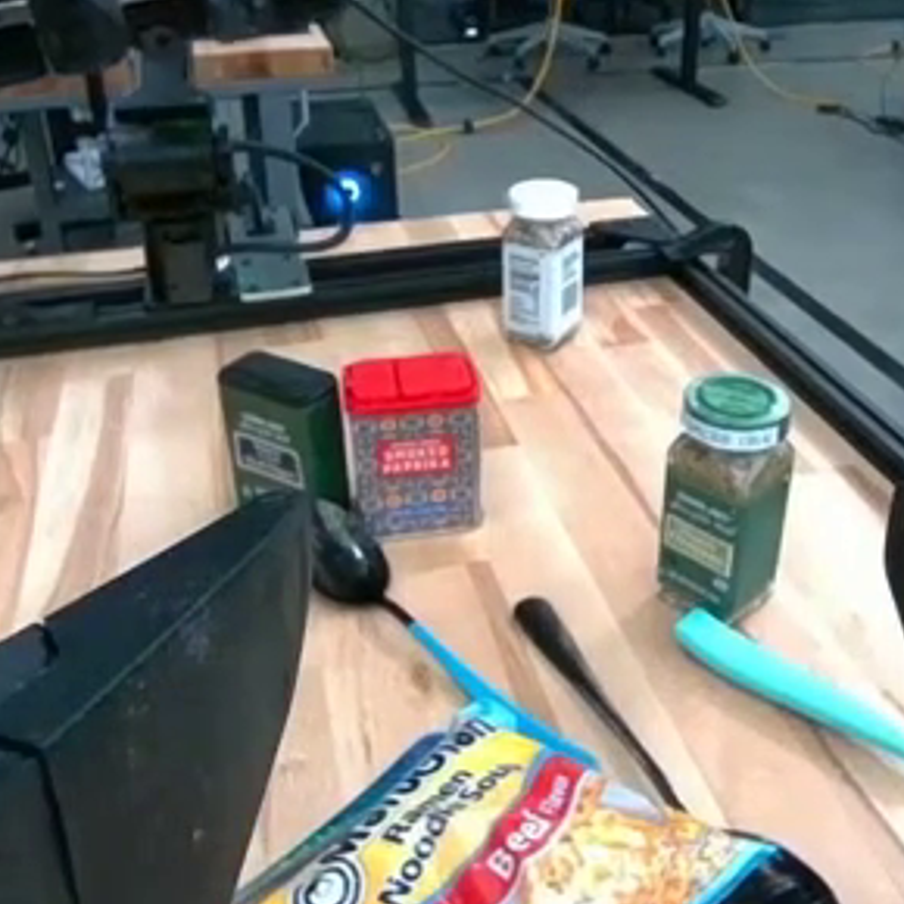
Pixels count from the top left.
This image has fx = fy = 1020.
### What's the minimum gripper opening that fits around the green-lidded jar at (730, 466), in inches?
2.0

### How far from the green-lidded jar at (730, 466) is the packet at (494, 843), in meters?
0.182

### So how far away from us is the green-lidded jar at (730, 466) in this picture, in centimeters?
41.9

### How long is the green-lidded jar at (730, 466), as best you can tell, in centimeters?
10.6

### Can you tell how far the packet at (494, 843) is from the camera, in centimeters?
30.1

